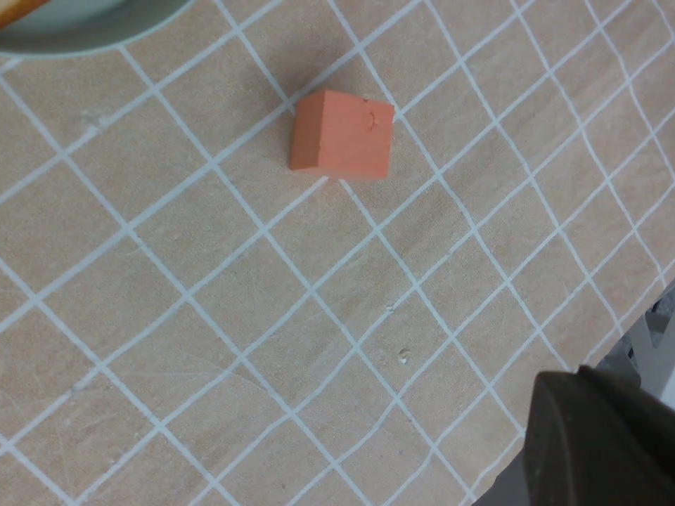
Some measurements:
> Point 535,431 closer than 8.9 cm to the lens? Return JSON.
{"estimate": false}
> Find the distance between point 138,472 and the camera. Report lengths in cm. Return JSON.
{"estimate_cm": 29.0}
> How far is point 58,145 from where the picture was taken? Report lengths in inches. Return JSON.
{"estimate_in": 10.6}
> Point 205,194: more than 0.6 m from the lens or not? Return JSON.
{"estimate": false}
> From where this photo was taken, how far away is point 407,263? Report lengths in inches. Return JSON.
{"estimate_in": 13.7}
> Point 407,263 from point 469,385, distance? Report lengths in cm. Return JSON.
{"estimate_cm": 8.4}
